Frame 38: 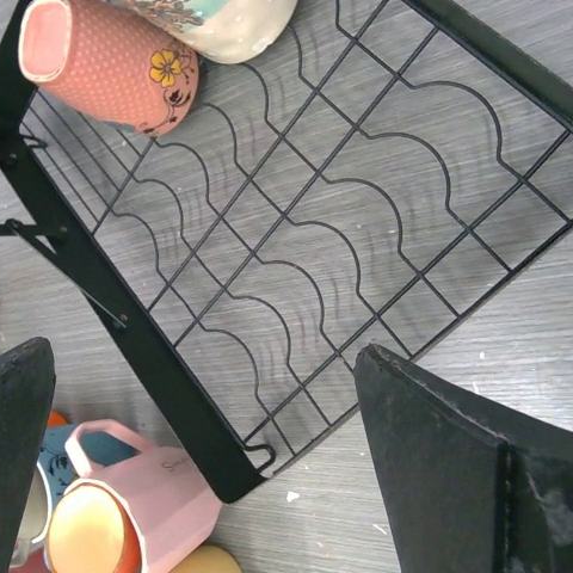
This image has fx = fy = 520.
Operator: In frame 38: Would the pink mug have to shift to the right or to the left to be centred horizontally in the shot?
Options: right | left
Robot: right
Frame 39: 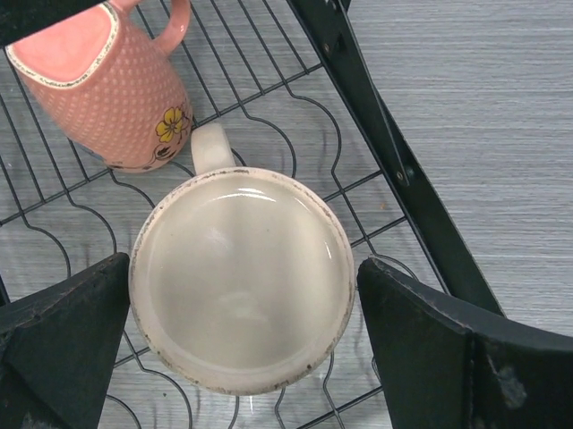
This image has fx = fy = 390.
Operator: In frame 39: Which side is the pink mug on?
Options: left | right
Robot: left
